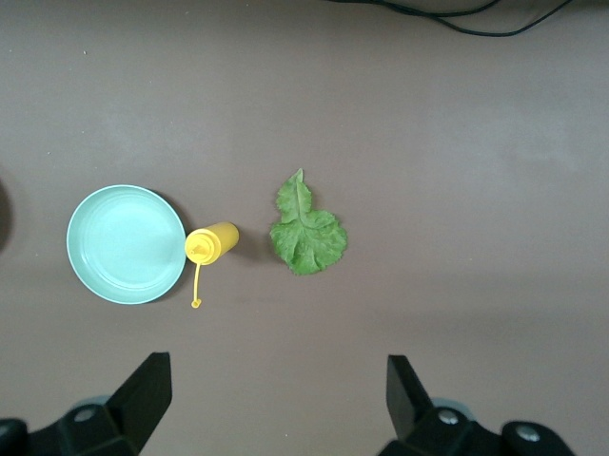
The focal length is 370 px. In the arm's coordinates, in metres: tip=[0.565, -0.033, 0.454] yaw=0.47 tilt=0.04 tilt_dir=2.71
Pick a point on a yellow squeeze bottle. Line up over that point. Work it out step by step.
Yellow squeeze bottle: at (206, 244)
Where the gripper would land: (304, 243)
Gap right in the picture ~ -0.122 m
Gap up in the picture ~ 0.017 m
Picture right, in the arm's axes = (cos(yaw), sin(yaw)) = (cos(0.47), sin(0.47)) = (0.892, 0.453)
Picture up, in the arm's axes = (-sin(yaw), cos(yaw)) = (-0.453, 0.892)
Move = gap right * picture right + gap up * picture up = -0.122 * (0.892, 0.453) + 0.017 * (-0.453, 0.892) = (-0.117, -0.040) m
Goal = tip + move = (0.565, -0.033) + (-0.117, -0.040) = (0.448, -0.073) m
Distance to move = sqrt((-0.117)**2 + (-0.040)**2) = 0.124 m
Lined up before the move (within 0.02 m)? 0.124 >= 0.02, so no
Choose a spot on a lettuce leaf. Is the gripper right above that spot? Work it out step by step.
Lettuce leaf: at (309, 237)
Where the gripper would land: (304, 243)
Gap right in the picture ~ 0.009 m
Gap up in the picture ~ 0.009 m
Picture right, in the arm's axes = (cos(yaw), sin(yaw)) = (cos(0.47), sin(0.47)) = (0.892, 0.453)
Picture up, in the arm's axes = (-sin(yaw), cos(yaw)) = (-0.453, 0.892)
Move = gap right * picture right + gap up * picture up = 0.009 * (0.892, 0.453) + 0.009 * (-0.453, 0.892) = (0.004, 0.012) m
Goal = tip + move = (0.565, -0.033) + (0.004, 0.012) = (0.569, -0.021) m
Distance to move = sqrt(0.004**2 + 0.012**2) = 0.013 m
Lined up (within 0.02 m)? 0.013 < 0.02, so yes
